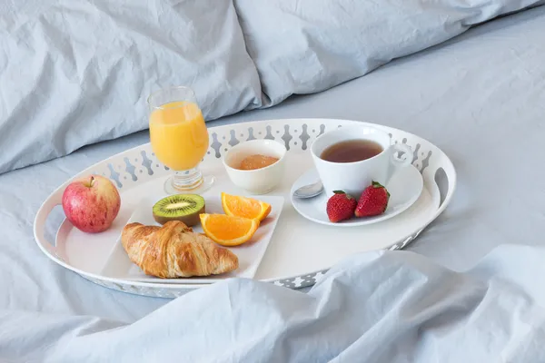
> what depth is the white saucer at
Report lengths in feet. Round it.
~4 feet
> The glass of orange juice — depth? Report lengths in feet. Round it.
~5 feet
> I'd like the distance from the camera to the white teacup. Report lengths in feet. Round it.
~4 feet
